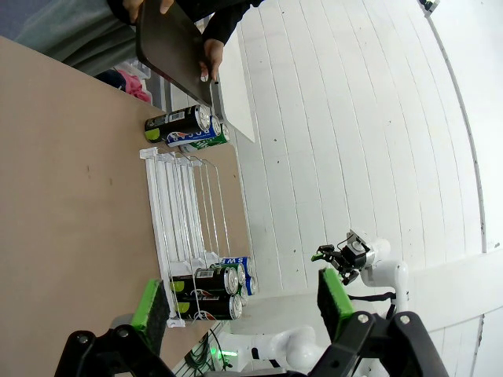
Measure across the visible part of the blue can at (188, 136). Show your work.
Actual size ~ 13.2 cm
Endpoints: (168, 145), (219, 123)
Size in the image = sqrt((219 - 168)**2 + (145 - 123)**2) = 56 px
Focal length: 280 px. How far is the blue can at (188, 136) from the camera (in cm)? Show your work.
Distance = focal length * actual size / size in the image = 280 * 13.2 / 56 = 66.0 cm
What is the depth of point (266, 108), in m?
2.19
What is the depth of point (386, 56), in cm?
197.7
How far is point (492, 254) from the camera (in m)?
1.64
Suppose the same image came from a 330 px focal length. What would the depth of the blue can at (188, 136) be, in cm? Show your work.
Distance = focal length * actual size / size in the image = 330 * 13.2 / 56 = 77.8 cm
